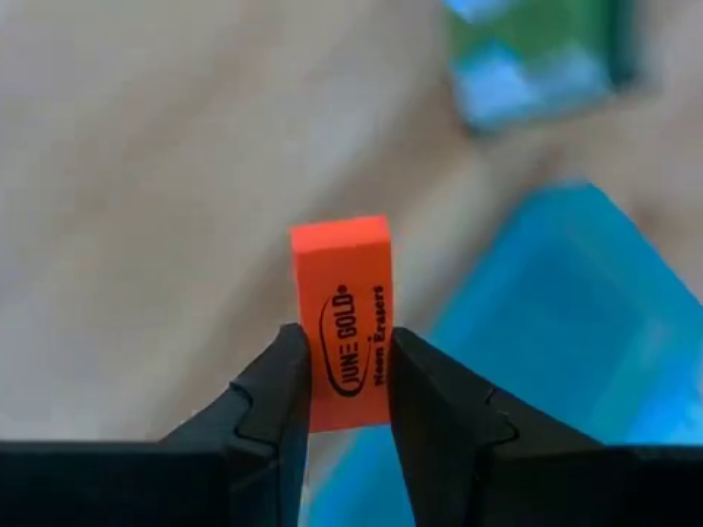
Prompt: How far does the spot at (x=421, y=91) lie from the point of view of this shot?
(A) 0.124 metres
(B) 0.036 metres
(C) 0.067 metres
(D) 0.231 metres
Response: (D)

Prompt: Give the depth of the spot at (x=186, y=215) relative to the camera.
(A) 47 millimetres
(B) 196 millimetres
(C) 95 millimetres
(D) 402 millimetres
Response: (B)

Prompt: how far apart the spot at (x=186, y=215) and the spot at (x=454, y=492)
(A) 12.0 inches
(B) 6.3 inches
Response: (B)

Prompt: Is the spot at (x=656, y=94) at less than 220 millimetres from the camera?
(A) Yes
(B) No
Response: (B)

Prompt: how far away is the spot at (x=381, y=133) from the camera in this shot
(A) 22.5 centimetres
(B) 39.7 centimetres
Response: (A)

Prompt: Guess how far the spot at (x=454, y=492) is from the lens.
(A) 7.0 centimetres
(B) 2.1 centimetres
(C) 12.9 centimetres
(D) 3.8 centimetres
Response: (A)

